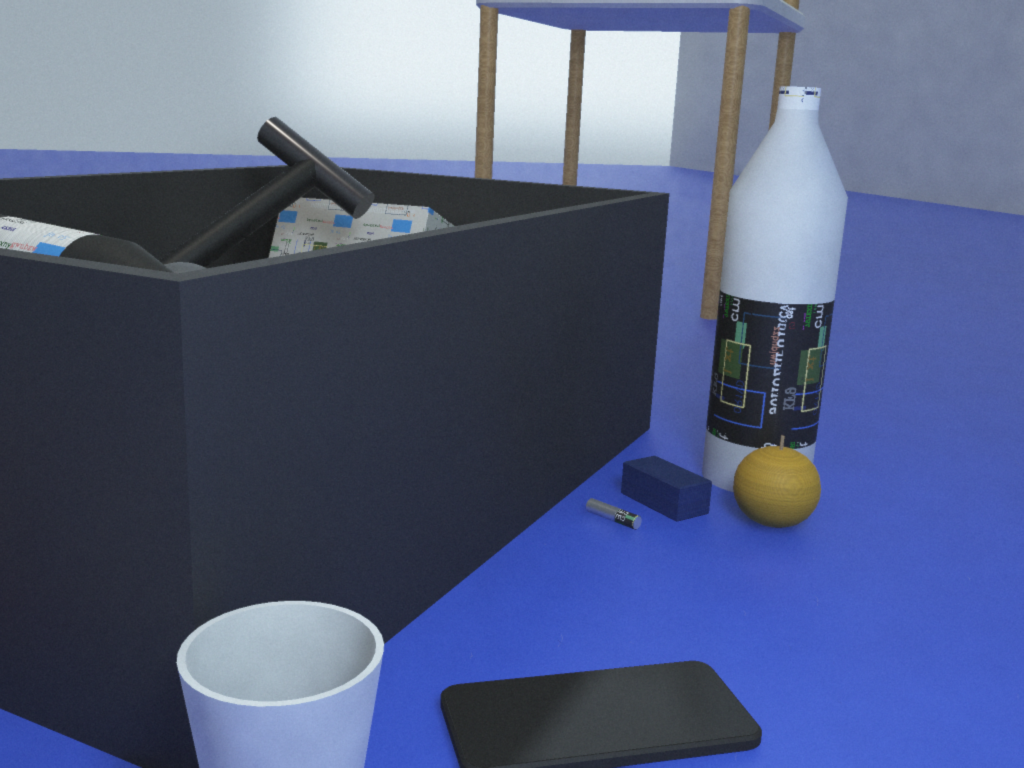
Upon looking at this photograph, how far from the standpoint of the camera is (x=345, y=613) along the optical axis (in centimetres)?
41.5

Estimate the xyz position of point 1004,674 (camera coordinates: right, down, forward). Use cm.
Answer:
(27.0, 15.9, 55.1)

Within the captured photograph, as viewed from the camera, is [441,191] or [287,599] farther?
[441,191]

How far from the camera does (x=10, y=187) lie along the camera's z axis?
73.8 cm

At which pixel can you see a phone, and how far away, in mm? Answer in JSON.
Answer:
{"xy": [597, 718], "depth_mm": 480}

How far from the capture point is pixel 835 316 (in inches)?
60.82

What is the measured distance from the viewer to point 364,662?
40.6 cm

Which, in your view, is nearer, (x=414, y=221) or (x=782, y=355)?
(x=782, y=355)

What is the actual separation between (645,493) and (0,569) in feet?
1.48

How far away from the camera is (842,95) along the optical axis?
4402 mm

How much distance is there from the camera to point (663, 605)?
2.006 feet

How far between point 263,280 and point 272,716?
0.17 m

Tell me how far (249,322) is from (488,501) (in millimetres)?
274

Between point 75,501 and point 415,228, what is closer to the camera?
point 75,501

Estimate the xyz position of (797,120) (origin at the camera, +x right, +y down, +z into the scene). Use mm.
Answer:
(211, -195, 745)

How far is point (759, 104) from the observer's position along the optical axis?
497.6 cm

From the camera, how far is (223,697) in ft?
1.16

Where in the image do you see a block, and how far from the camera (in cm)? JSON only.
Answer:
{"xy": [666, 488], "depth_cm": 74.1}

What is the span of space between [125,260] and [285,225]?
396 mm
